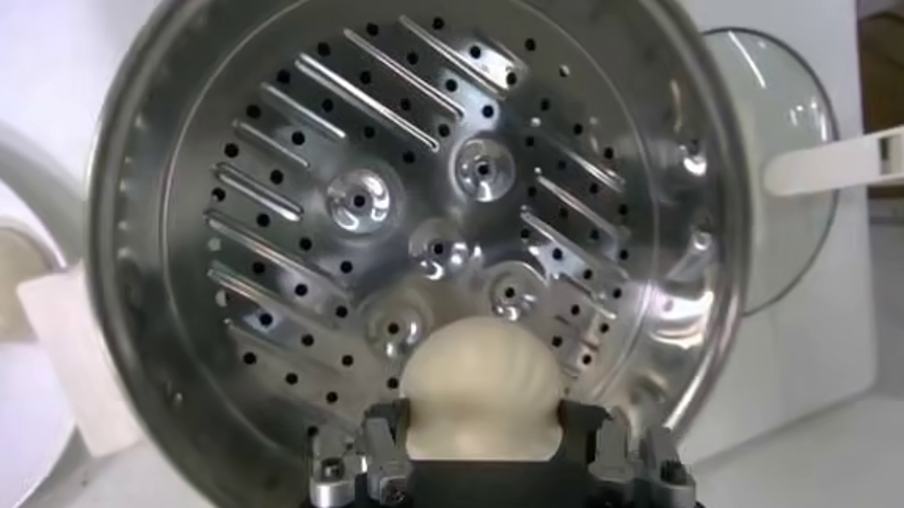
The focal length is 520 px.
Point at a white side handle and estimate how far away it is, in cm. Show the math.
Pixel: (871, 159)
Opposite edges: (835, 142), (846, 185)
Apparent size = √((846 − 835)² + (185 − 142)²) = 44 px
Real size ≈ 4.0 cm
Distance from the camera = focal length × real size ÷ apparent size = 520 × 4.0 ÷ 44 = 47.3 cm
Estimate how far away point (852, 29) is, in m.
0.55
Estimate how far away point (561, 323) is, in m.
0.32
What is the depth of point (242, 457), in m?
0.24
